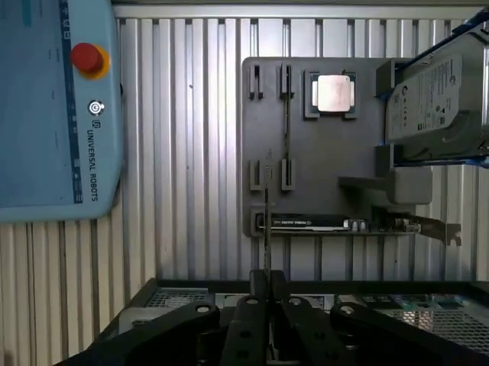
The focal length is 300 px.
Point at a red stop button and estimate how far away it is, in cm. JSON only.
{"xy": [87, 59], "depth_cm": 30.7}
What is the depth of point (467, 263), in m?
0.382
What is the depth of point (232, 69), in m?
0.368
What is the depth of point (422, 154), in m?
0.287
